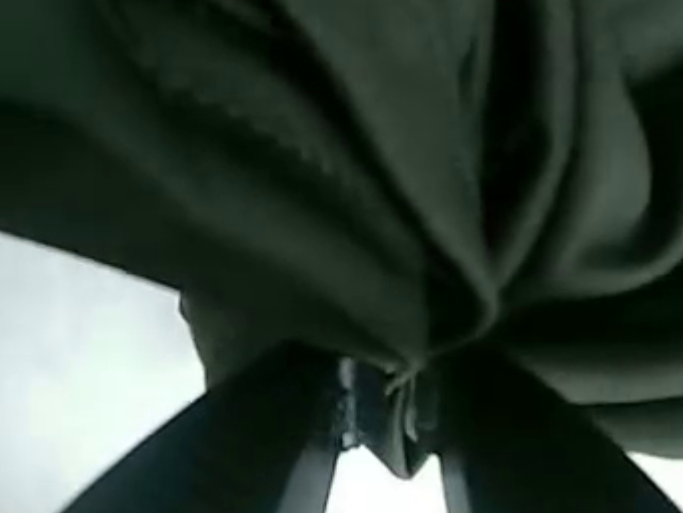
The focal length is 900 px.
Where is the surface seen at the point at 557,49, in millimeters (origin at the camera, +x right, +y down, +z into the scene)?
(30, -29, 121)

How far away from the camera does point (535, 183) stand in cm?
12.8

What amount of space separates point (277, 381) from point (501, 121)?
0.048m

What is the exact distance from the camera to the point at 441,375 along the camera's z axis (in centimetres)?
12.0

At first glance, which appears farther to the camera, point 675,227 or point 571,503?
point 675,227

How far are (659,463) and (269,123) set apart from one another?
3.35 inches

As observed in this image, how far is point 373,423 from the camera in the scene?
5.17 inches

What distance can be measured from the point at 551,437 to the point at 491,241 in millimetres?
37

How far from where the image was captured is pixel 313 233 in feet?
0.437

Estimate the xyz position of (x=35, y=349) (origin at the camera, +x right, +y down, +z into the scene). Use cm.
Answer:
(-5.0, 1.5, 15.8)

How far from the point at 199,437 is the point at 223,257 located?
35 mm

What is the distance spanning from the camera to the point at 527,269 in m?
0.134

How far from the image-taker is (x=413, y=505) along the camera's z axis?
0.165m

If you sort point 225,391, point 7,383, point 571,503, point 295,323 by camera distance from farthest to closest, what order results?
point 7,383 > point 295,323 > point 225,391 > point 571,503

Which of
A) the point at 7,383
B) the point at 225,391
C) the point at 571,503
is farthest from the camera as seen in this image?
the point at 7,383

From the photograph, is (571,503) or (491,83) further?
(491,83)

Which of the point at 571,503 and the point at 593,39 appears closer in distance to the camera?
the point at 571,503

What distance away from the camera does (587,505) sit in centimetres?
9.1

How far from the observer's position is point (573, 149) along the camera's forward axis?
0.126m

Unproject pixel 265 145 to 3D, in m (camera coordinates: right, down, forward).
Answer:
(-0.011, -0.016, 0.133)

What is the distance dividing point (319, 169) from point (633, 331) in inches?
2.12

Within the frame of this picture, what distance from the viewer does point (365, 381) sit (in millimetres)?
129
